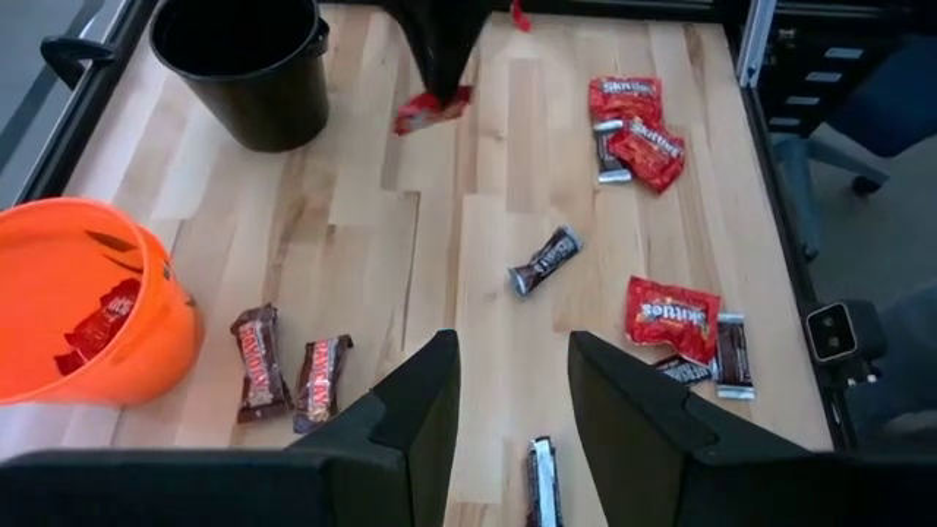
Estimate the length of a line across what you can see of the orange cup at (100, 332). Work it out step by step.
Physical span ≈ 14.2 cm
Opposite edges: (100, 204), (100, 403)
Span in pixels = 403 − 204 = 199 px
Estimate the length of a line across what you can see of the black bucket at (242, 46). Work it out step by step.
Physical span ≈ 12.2 cm
Opposite edges: (180, 76), (324, 76)
Span in pixels = 324 − 180 = 144 px
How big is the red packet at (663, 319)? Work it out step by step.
Physical span ≈ 8.1 cm
Opposite edges: (625, 310), (716, 332)
Span in pixels = √((716 − 625)² + (332 − 310)²) = 94 px
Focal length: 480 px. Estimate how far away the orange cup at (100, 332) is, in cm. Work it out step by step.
Distance from the camera = focal length × physical span / span in pixels = 480 × 14.2 / 199 = 34.3 cm
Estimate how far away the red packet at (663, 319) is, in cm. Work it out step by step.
Distance from the camera = focal length × physical span / span in pixels = 480 × 8.1 / 94 = 41.4 cm
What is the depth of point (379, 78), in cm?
55.1
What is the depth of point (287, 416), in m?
0.387
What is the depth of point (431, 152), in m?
0.506
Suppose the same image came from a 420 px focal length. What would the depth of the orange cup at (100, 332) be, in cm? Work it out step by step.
Distance from the camera = focal length × physical span / span in pixels = 420 × 14.2 / 199 = 30.0 cm
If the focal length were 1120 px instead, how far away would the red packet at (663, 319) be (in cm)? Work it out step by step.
Distance from the camera = focal length × physical span / span in pixels = 1120 × 8.1 / 94 = 96.5 cm
